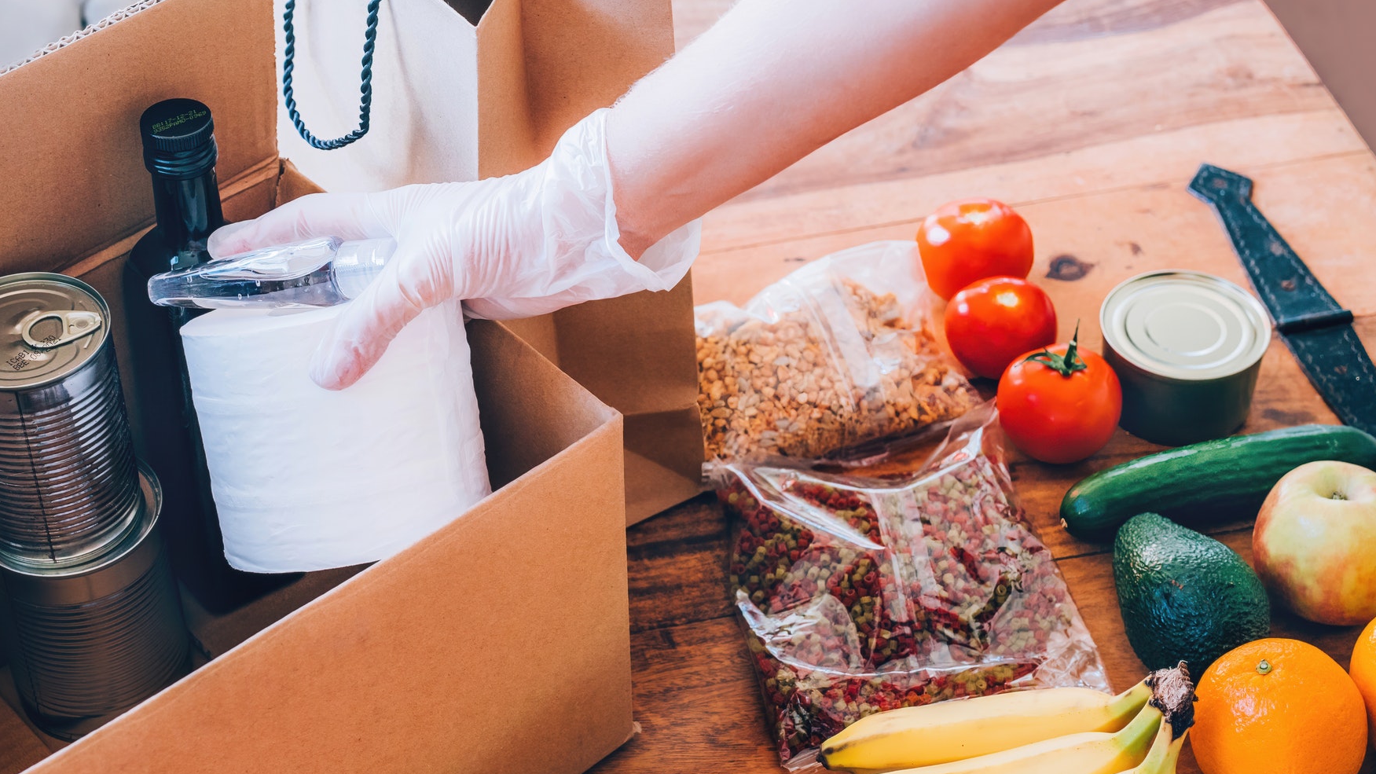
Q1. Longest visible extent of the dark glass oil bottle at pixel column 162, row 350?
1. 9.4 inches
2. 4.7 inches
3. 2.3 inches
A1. 1.

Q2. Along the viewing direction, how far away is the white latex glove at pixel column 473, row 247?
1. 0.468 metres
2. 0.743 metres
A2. 2.

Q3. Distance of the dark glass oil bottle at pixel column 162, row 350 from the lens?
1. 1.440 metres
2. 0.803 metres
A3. 2.

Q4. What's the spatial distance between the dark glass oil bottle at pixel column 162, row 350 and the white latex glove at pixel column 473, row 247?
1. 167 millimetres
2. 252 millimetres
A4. 1.

